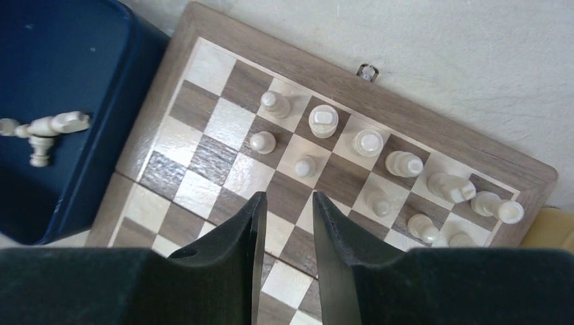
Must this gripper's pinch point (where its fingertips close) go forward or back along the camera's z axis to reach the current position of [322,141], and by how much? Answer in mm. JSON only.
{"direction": "forward", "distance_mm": 61}

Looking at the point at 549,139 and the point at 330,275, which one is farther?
the point at 549,139

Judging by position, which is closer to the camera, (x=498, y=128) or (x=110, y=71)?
(x=498, y=128)

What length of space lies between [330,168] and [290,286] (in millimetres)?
93

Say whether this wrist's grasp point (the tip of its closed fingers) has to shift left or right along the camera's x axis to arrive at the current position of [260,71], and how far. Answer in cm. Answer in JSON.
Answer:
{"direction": "left", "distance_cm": 2.1}

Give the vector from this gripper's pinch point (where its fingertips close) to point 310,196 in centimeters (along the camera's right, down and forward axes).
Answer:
(1.5, 0.6, 6.4)

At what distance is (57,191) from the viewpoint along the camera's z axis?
26.3cm

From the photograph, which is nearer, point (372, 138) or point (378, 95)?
point (372, 138)

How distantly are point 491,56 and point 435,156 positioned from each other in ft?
0.299

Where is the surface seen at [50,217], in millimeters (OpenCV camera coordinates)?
(-208, 43, 249)

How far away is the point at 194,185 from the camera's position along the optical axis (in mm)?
223

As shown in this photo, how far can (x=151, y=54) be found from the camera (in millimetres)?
213

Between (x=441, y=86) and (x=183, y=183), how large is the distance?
21.0 cm

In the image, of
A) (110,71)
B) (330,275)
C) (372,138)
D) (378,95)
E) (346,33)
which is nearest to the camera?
(330,275)

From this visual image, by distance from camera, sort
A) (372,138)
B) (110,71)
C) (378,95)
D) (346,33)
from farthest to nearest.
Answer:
(110,71), (346,33), (378,95), (372,138)

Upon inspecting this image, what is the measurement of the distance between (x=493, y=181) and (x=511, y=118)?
0.057 m

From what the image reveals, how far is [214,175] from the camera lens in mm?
221

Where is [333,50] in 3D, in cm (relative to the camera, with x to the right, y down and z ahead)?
(3.2, -9.1, 23.0)

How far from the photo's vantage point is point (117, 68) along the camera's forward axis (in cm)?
19.2

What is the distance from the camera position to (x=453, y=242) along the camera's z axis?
0.204 m

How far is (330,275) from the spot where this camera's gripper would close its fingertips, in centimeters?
7.2

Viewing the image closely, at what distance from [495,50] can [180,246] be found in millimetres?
281

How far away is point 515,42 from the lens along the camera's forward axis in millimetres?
214

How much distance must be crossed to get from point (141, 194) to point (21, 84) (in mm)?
161

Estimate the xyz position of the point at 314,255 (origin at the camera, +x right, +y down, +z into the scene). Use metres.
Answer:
(0.016, 0.065, 0.216)

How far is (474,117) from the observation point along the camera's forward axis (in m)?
0.221

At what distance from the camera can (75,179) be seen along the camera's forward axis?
0.667 feet
